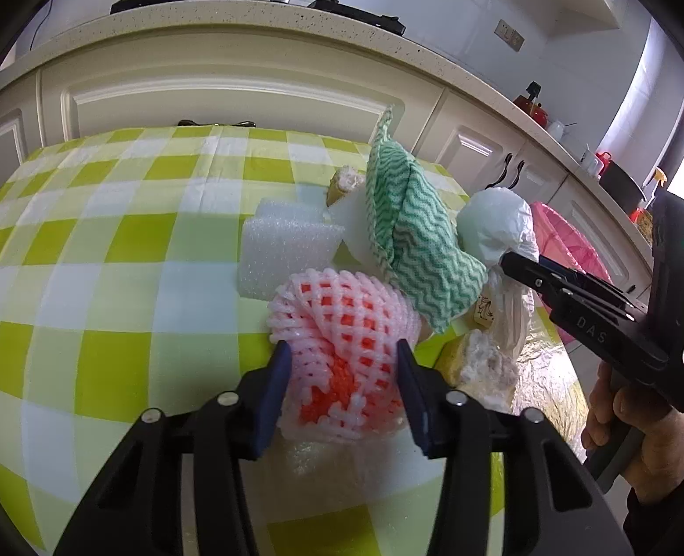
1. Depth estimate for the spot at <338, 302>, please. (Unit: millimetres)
117 millimetres
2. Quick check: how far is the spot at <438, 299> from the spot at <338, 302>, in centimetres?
5.8 centimetres
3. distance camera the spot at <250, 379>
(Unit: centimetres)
8.8 centimetres
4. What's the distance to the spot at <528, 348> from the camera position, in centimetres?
23.4 centimetres
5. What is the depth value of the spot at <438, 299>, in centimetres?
14.0 centimetres
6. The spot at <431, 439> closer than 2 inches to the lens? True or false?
false
